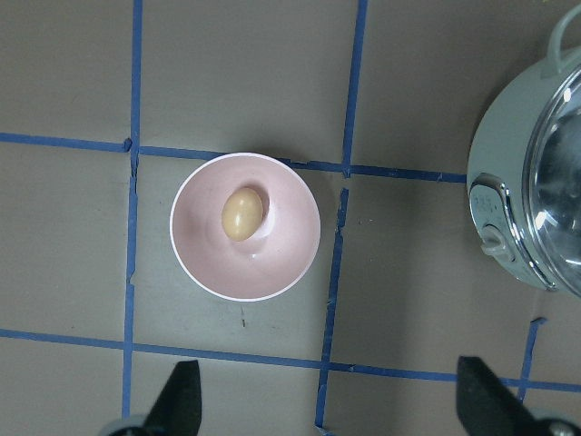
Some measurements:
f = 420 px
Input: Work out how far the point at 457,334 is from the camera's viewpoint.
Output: It's about 495 millimetres away.
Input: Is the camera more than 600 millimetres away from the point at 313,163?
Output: No
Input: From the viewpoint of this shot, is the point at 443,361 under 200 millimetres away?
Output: No
